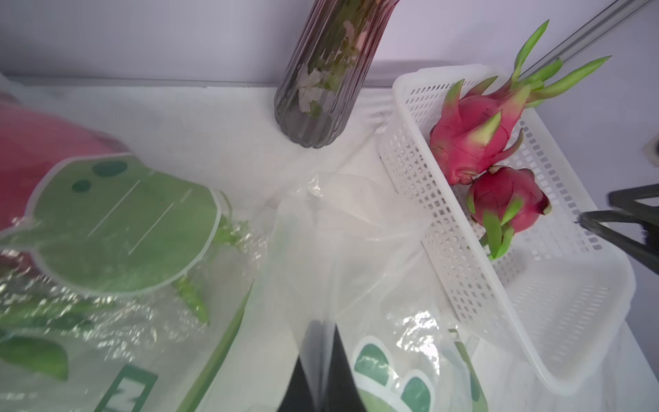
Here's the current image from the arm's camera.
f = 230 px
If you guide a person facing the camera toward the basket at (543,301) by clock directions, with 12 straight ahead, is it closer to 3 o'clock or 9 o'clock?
9 o'clock
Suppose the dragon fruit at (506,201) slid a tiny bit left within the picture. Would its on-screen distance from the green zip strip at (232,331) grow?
No
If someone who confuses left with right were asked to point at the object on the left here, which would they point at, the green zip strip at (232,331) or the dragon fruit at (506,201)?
The dragon fruit
